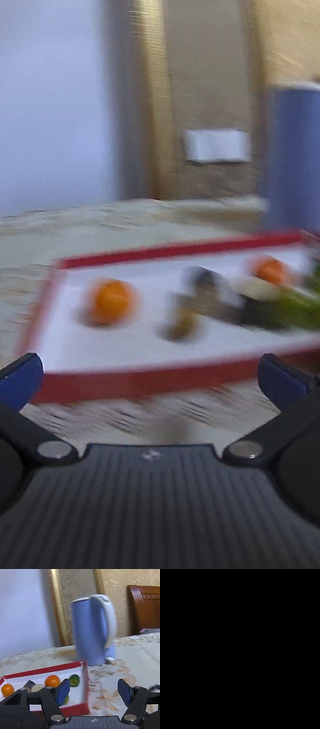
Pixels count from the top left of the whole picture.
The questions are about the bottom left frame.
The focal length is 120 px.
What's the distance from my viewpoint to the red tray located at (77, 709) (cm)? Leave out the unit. 21.6
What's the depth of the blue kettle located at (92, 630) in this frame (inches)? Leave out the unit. 15.7
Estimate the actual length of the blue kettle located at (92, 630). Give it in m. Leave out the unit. 0.234
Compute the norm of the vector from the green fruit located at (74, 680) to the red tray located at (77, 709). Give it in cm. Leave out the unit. 10.6
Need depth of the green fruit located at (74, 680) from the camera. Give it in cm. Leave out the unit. 31.4
